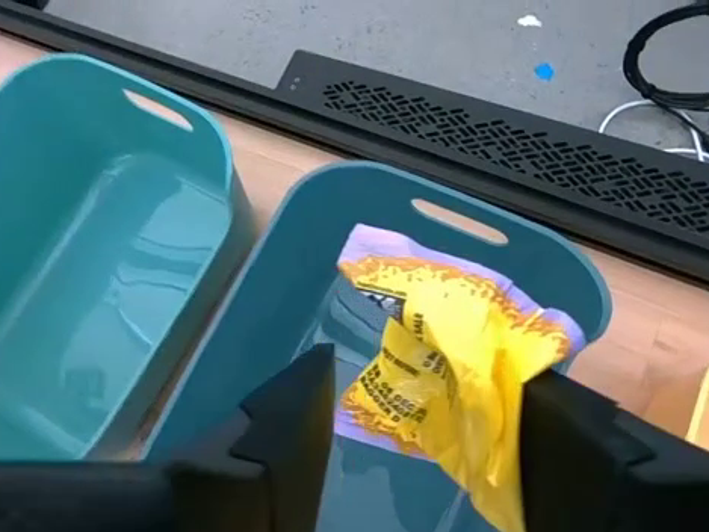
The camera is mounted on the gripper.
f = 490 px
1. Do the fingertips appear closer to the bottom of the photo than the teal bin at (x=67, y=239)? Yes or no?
yes
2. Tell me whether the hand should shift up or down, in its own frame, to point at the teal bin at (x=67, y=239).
down
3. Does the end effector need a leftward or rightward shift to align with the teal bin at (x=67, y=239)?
left
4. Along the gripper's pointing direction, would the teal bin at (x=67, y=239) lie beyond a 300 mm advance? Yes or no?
no
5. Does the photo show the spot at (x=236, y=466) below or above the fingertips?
below
